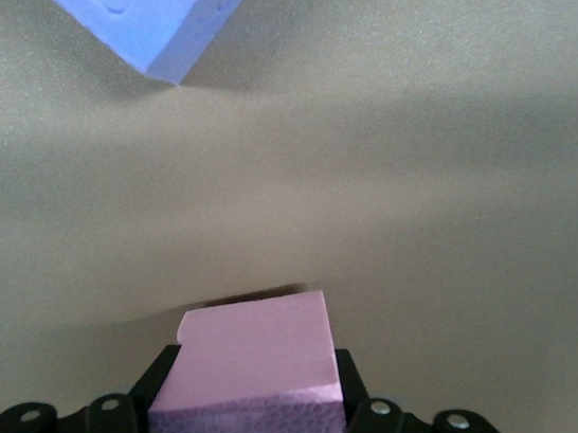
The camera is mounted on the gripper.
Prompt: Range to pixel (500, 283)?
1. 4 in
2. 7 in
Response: 2

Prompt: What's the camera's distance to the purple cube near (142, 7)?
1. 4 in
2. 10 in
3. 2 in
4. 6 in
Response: 1

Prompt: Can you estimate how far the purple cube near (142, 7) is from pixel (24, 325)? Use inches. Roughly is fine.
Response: 6 in.

